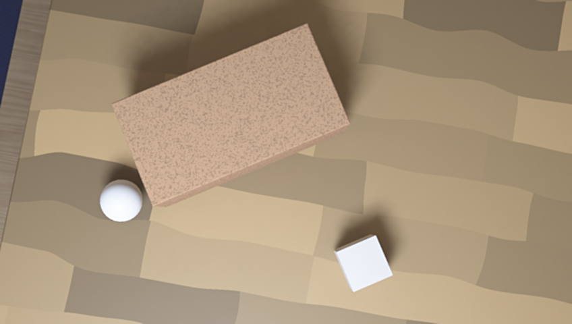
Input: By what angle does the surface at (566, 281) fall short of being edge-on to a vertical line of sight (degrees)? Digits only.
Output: 90
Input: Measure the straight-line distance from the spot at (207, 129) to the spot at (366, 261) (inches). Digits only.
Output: 7
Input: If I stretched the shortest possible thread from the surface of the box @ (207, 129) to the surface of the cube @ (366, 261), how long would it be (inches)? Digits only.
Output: 4
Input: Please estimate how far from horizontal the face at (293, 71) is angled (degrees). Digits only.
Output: 0
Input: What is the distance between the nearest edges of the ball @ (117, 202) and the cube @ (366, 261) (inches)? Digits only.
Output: 8
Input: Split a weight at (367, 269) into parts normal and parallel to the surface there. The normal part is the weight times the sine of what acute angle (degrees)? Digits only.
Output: 90
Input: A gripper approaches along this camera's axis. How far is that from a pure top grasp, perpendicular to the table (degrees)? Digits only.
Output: 4
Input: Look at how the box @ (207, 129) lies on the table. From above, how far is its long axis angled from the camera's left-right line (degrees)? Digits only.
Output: 23
